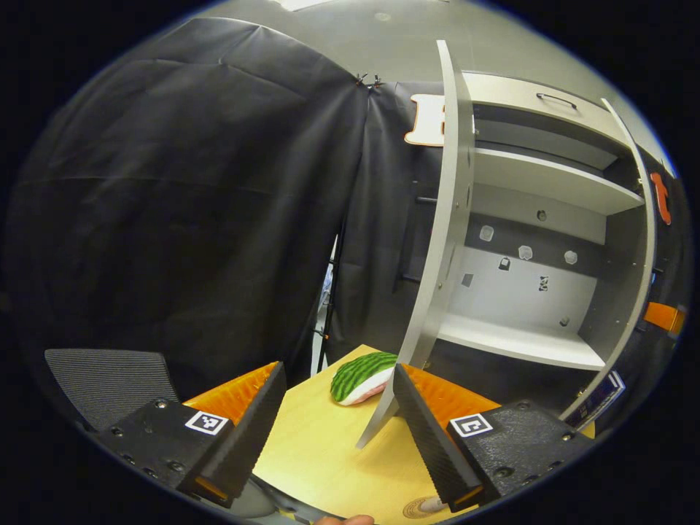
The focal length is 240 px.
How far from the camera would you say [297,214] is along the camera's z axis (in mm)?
596

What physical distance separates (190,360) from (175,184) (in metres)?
0.444

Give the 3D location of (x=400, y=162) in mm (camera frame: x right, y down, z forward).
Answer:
(180, -401, 740)

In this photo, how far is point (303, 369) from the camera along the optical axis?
78.1 cm

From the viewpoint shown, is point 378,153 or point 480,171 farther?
point 378,153

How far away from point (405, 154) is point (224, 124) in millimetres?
596

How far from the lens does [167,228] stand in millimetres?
345

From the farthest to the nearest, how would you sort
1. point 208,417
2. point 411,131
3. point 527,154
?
point 411,131 → point 527,154 → point 208,417

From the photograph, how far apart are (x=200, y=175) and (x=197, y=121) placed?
0.142 metres

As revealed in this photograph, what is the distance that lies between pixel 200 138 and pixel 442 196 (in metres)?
0.469

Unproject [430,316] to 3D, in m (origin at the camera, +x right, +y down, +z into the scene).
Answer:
(0.086, 0.064, 0.232)

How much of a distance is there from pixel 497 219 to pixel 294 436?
0.829 meters

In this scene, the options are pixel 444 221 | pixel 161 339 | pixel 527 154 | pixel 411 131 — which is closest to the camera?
pixel 444 221

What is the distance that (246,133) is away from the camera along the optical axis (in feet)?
1.380

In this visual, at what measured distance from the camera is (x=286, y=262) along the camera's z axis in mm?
604

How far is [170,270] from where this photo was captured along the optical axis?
36.7 cm

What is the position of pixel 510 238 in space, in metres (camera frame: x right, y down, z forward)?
(0.474, -0.081, 0.568)

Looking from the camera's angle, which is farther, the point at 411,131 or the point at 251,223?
the point at 411,131

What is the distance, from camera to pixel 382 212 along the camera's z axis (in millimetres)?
767

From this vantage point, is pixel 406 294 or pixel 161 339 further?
pixel 406 294

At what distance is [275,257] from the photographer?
1.859 ft

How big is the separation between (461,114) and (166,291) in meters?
0.586

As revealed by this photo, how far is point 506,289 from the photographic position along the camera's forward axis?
0.570 m
